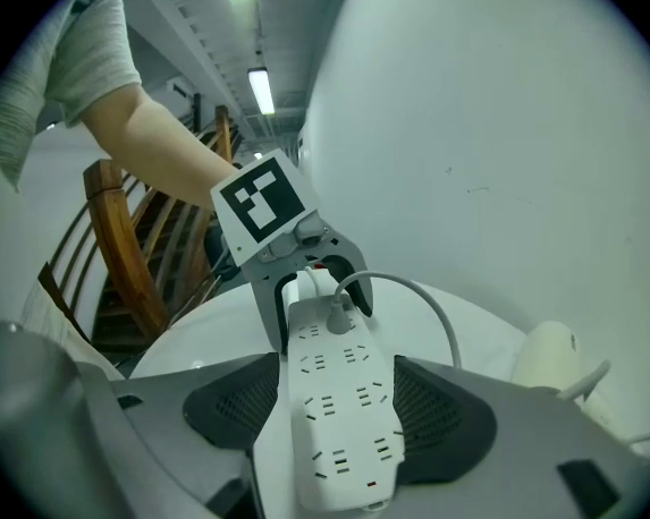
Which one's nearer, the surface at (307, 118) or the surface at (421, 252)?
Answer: The surface at (421, 252) is closest.
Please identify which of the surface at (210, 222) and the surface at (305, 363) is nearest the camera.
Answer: Looks like the surface at (305, 363).
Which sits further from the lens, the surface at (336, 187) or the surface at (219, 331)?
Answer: The farther one is the surface at (336, 187).
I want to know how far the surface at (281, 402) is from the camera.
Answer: Its depth is about 136mm.
